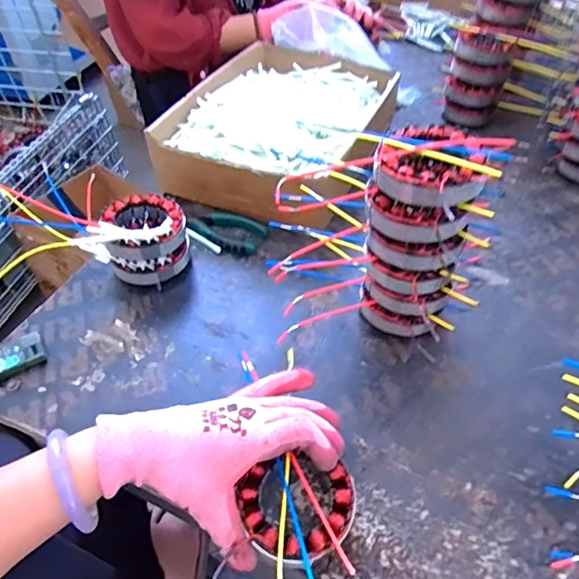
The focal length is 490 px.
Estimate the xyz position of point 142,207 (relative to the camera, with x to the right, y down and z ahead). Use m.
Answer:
(-0.165, -0.093, 0.550)

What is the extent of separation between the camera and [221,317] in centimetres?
51.8

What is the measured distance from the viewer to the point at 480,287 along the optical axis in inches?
20.88

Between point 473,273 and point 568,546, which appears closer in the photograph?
point 568,546

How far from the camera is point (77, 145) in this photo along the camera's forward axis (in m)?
1.235

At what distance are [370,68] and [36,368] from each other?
61.0 cm

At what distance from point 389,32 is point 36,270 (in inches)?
36.61

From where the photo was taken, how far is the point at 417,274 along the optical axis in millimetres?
425

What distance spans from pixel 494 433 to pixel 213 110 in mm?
502

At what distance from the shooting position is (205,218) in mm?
602

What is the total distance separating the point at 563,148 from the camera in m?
0.646

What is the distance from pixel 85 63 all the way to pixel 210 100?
1.418 metres

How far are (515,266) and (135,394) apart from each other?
43.6 centimetres

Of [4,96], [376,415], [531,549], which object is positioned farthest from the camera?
[4,96]

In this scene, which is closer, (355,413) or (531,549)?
(531,549)

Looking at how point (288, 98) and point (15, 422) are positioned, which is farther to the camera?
point (288, 98)

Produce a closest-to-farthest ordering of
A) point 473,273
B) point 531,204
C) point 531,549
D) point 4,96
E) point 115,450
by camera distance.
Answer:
point 115,450 < point 531,549 < point 473,273 < point 531,204 < point 4,96

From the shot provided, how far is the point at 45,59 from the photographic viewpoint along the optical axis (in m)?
1.388

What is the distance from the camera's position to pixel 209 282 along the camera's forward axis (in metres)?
0.549

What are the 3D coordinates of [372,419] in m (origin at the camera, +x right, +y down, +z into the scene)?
(0.074, 0.116, 0.439)

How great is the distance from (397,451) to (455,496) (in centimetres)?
5.6

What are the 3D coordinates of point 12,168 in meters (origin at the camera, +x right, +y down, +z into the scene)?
(-0.595, -0.261, 1.056)

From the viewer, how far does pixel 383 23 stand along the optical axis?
0.971 meters
